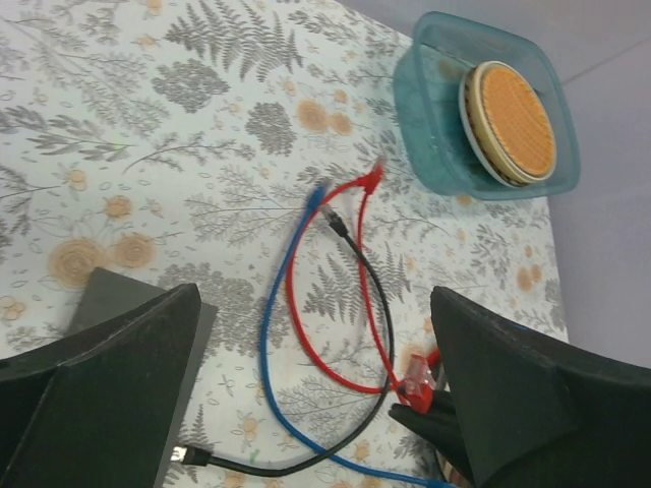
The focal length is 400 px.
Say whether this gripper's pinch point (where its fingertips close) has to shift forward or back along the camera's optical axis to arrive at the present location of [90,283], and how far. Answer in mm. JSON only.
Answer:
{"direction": "forward", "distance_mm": 140}

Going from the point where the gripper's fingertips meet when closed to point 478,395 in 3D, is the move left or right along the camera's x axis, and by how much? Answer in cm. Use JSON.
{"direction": "right", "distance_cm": 4.5}

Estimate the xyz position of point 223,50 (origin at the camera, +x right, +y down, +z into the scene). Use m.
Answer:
(-0.099, -0.207, 0.415)

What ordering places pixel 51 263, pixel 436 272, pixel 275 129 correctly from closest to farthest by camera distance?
pixel 51 263 < pixel 275 129 < pixel 436 272

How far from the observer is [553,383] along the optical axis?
2.87 inches

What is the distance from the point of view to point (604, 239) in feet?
2.23

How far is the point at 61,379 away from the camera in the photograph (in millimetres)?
70

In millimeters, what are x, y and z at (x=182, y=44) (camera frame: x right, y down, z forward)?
(-133, -201, 390)

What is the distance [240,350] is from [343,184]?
0.22 meters

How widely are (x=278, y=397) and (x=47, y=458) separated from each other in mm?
326

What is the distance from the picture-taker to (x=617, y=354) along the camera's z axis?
64.8 centimetres

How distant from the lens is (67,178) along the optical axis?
31.5 cm

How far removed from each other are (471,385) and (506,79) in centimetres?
63.8

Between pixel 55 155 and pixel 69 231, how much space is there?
6.3cm

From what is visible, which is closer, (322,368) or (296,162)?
(322,368)

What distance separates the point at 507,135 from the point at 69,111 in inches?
21.39

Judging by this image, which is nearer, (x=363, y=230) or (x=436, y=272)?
(x=363, y=230)

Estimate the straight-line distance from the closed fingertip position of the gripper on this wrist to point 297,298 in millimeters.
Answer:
261

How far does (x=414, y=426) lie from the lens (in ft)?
0.68

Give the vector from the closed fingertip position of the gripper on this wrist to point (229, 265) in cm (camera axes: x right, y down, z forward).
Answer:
(-8.1, -0.1, 22.5)

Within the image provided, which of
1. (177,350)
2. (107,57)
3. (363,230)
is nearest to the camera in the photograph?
(177,350)

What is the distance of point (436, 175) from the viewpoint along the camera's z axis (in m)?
0.48

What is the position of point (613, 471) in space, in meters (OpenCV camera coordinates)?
(0.047, 0.035, 0.062)

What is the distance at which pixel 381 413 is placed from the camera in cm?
43.7

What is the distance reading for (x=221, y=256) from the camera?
0.37 m

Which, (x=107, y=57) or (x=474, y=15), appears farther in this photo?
(x=474, y=15)

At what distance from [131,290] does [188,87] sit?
20.6 centimetres
